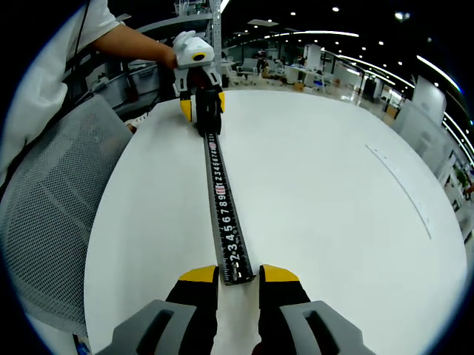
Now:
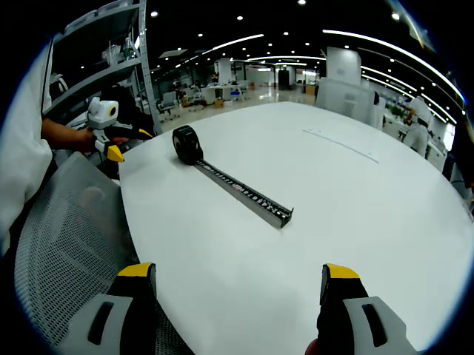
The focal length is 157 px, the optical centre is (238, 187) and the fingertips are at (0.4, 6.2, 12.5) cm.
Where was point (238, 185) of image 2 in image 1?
[224, 187]
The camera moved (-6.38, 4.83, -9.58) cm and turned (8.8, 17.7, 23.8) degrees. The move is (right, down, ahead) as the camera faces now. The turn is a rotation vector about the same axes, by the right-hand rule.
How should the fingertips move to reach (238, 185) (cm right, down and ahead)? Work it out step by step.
In image 1: (224, 187)
Lens distortion: small
With the camera's turn undone = (224, 187) rotated by (-8.8, -17.7, -23.8) degrees = (179, 229)
Shift in x = 179 - 238 = -59 px
Pixels from centre = 179 - 238 = -59 px
Depth = (focal length * move right - pixels from centre * move ahead) / shift = (157 * (-6.38) - (-59) * (-9.58)) / (-59) = (-1001.66 - 565.22) / (-59) = -1566.88 / (-59) = 26.6 cm
Right of the camera ~ 0.0 cm
Down from the camera ~ -0.5 cm
Offset = (right, down, depth) - fingertips = (0.0, -0.5, 26.6) - (0.4, 6.2, 12.5) = (-0.4, -6.7, 14.1) cm
If I closed now, would that point be between the fingertips? no
